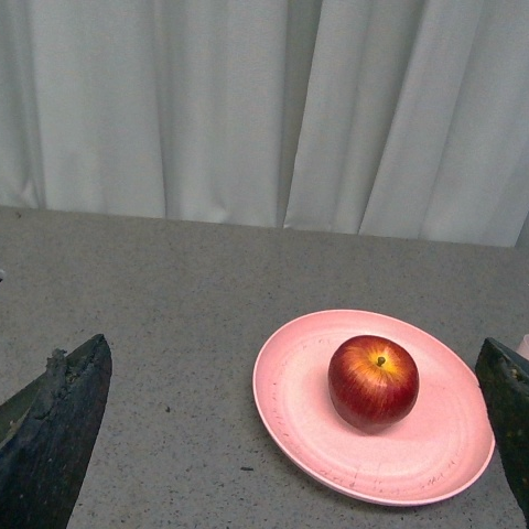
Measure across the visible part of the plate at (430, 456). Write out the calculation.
Real span ≈ 22.0 cm
Edges: (260, 351), (487, 464)
Span in pixels = √((487 − 260)² + (464 − 351)²) = 254 px
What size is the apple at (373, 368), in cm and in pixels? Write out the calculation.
Real span ≈ 8.3 cm
Edges: (373, 335), (373, 431)
Span in pixels = 431 − 335 = 96 px
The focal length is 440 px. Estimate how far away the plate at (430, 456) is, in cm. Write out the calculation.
Depth = focal length × real span / span in pixels = 440 × 22.0 / 254 = 38.1 cm
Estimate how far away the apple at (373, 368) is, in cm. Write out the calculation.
Depth = focal length × real span / span in pixels = 440 × 8.3 / 96 = 38.0 cm
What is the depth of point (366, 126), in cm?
64.0
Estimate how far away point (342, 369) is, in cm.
38.4
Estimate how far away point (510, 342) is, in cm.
53.6
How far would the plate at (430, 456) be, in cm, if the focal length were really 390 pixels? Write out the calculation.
Depth = focal length × real span / span in pixels = 390 × 22.0 / 254 = 33.8 cm
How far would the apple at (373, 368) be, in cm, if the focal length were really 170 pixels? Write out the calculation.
Depth = focal length × real span / span in pixels = 170 × 8.3 / 96 = 14.7 cm
